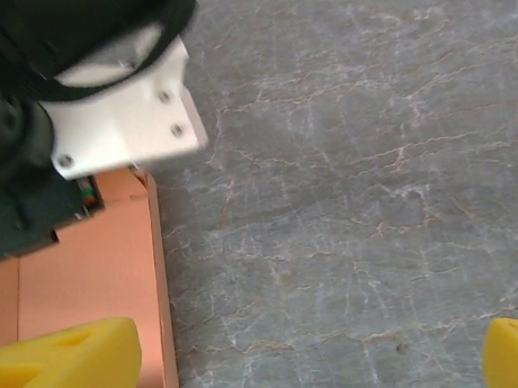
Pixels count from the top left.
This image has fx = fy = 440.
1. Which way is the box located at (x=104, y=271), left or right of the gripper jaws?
left
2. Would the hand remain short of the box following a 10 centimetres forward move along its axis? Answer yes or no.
Yes.
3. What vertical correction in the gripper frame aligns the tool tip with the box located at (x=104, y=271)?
Down 11.5 centimetres.
